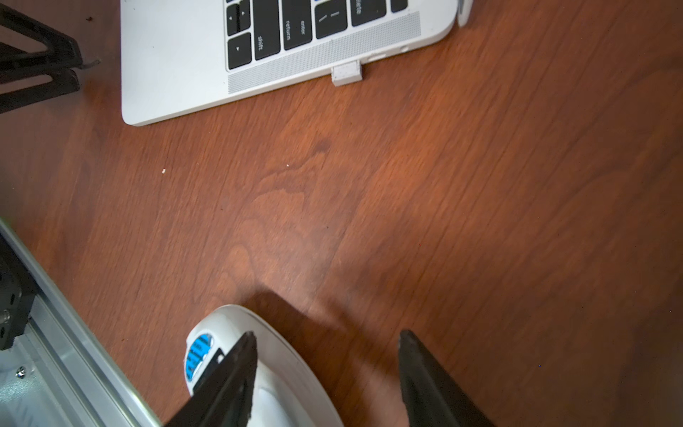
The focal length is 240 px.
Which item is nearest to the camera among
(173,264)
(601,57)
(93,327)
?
(601,57)

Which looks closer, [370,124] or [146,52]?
[370,124]

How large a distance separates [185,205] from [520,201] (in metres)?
0.19

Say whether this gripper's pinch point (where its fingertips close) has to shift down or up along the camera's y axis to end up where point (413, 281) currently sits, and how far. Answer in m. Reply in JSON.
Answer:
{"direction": "up", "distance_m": 0.019}

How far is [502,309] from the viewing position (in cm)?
10.1

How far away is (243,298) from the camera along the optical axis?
145 millimetres

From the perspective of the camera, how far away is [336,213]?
0.13 meters

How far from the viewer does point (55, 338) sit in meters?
0.21

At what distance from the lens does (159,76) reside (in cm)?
16.5

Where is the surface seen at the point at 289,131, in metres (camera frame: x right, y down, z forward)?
(-0.024, -0.043, 0.138)

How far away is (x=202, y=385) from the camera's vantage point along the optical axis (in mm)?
68

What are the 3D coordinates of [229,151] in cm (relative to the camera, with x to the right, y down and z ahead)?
(-6.5, -3.5, 15.2)

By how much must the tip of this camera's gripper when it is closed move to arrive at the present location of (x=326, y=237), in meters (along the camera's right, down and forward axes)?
(-0.004, -0.037, 0.033)

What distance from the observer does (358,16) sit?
12.1cm

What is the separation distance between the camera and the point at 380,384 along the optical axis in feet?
0.38

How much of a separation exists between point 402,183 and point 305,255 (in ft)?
0.21

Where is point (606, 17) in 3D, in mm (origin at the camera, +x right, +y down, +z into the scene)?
(107, -69, 93)

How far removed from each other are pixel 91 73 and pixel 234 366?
26.8 cm

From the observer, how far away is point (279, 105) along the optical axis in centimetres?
14.1

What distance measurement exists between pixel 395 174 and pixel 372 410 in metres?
0.11

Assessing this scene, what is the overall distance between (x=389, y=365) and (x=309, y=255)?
0.209 ft

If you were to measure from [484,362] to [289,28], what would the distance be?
182 millimetres

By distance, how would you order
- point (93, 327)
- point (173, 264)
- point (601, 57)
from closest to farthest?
point (601, 57) < point (173, 264) < point (93, 327)

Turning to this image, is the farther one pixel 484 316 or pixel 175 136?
pixel 175 136

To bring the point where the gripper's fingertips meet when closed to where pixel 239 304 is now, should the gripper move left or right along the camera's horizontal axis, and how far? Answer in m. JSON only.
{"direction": "left", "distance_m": 0.057}

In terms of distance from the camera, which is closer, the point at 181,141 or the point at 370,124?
the point at 370,124

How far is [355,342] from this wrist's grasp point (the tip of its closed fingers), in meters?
0.03
